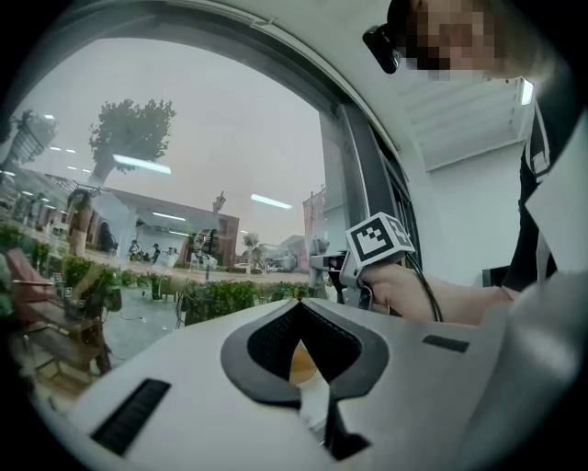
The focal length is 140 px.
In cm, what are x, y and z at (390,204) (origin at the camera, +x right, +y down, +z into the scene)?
(44.1, -13.0, 55.7)

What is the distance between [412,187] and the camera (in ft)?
3.802

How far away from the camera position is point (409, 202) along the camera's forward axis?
3.726ft

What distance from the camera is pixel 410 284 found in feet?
0.524

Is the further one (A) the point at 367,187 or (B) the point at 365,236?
(A) the point at 367,187

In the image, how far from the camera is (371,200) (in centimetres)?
62.8

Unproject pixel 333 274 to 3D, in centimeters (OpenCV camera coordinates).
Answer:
(7.6, 8.4, 26.6)

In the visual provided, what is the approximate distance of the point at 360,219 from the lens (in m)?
0.645

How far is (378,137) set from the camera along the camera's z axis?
0.847 metres

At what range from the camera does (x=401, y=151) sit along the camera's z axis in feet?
4.089

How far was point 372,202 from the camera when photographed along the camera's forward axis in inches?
24.53

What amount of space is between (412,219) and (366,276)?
4.570ft

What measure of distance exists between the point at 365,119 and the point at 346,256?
101.8cm

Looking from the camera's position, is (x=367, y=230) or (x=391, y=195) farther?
(x=391, y=195)

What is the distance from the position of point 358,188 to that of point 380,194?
126mm

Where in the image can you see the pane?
(185, 184)

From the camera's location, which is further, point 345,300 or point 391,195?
point 391,195

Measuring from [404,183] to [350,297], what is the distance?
59.12 inches
